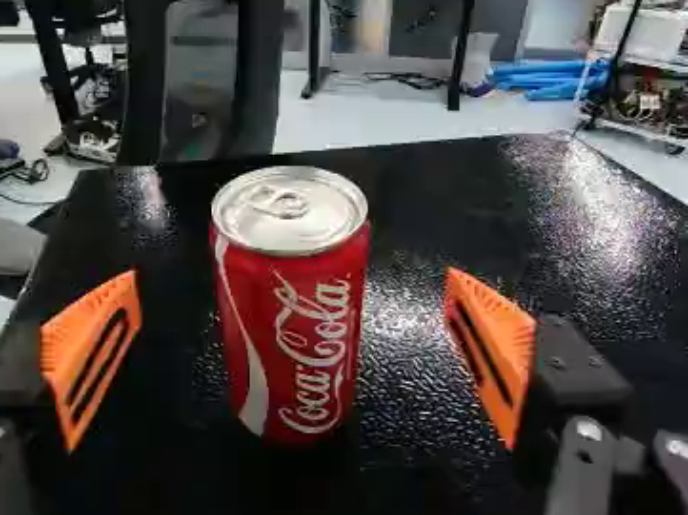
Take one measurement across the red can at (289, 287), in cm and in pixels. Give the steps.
Physical span ≈ 11.1 cm
Opposite edges: (289, 166), (289, 441)
Apparent span = 441 - 166 = 275 px
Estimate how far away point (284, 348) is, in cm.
15.8
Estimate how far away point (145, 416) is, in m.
0.218
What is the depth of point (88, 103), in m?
2.487
